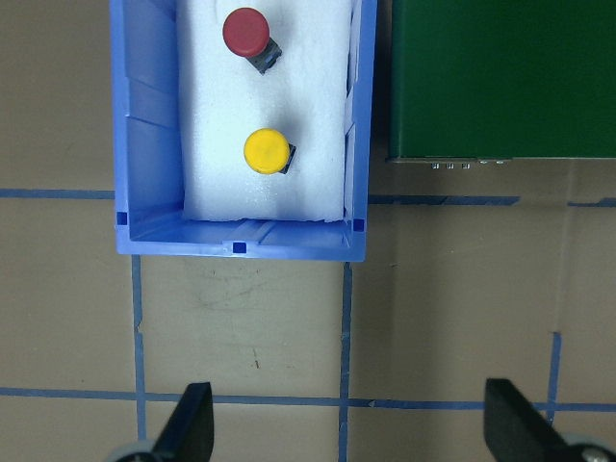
Would moving right or moving left take the gripper away from the red button?
Right.
what vertical direction in the picture gets the gripper away from the yellow cap seen at (266, 148), down or up?
Down.
Up or down in the image: which way must the yellow cap seen at (266, 148) move to reach the red button?
Up.
In this view, is the yellow cap seen at (266, 148) located to the left of the fingertips? Return a boolean.
True
